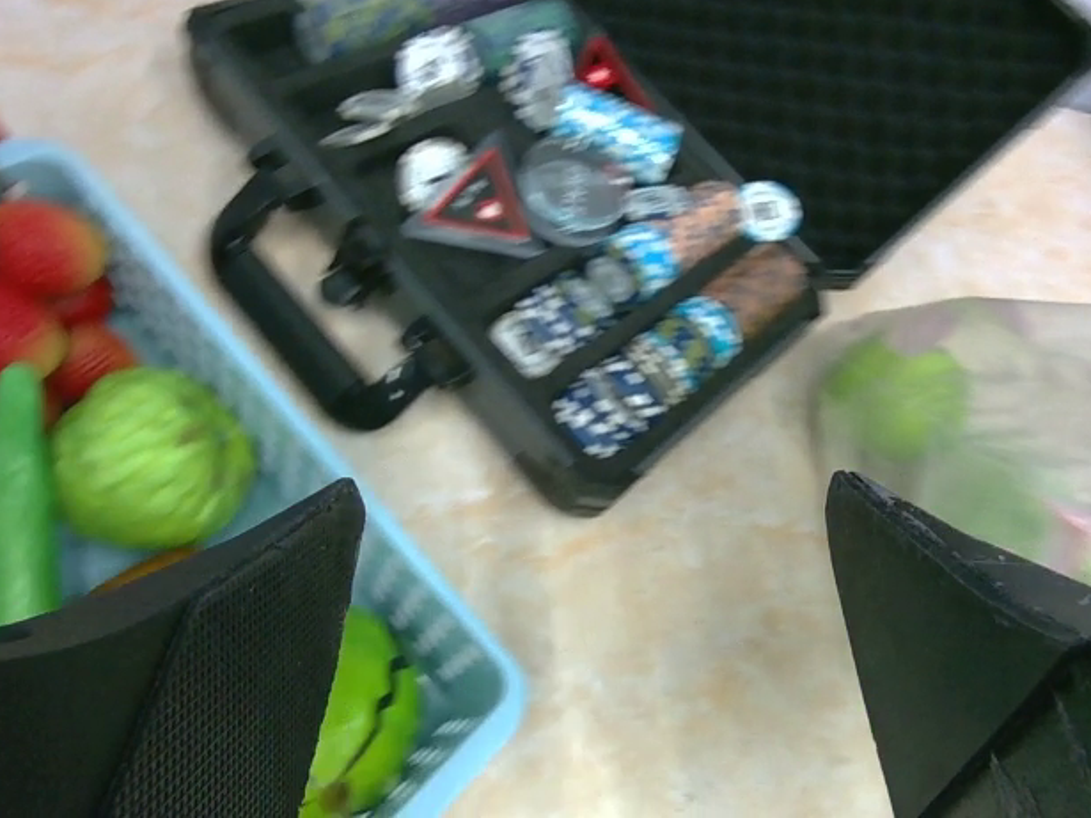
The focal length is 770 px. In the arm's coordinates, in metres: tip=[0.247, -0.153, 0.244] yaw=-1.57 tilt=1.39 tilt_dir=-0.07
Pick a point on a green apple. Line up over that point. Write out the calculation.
Green apple: pixel (369, 724)
Going straight down, the gripper lands at: (439, 652)
Offset right in the picture ≈ -0.024 m
Offset up in the picture ≈ -0.028 m
Picture right, in the arm's axes = (cos(yaw), sin(yaw)) = (cos(-1.57), sin(-1.57)) = (0.001, -1.000)
Picture up, in the arm's axes = (-sin(yaw), cos(yaw)) = (1.000, 0.001)
Move = offset right × picture right + offset up × picture up = -0.024 × (0.001, -1.000) + (-0.028) × (1.000, 0.001) = (-0.028, 0.024) m
Goal = tip + move = (0.247, -0.153) + (-0.028, 0.024) = (0.219, -0.129) m
Length of the move = √((-0.028)² + 0.024²) = 0.037 m
Lined up to begin with (within 0.02 m)? 0.037 ≥ 0.02, so no
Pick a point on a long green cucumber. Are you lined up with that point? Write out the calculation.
Long green cucumber: pixel (15, 550)
Going straight down, the gripper lands at: (439, 652)
Offset right in the picture ≈ -0.146 m
Offset up in the picture ≈ 0.022 m
Picture right, in the arm's axes = (cos(yaw), sin(yaw)) = (cos(-1.57), sin(-1.57)) = (0.001, -1.000)
Picture up, in the arm's axes = (-sin(yaw), cos(yaw)) = (1.000, 0.001)
Move = offset right × picture right + offset up × picture up = -0.146 × (0.001, -1.000) + 0.022 × (1.000, 0.001) = (0.022, 0.146) m
Goal = tip + move = (0.247, -0.153) + (0.022, 0.146) = (0.269, -0.007) m
Length of the move = √(0.022² + 0.146²) = 0.148 m
Lined up (within 0.02 m)? 0.148 ≥ 0.02, so no
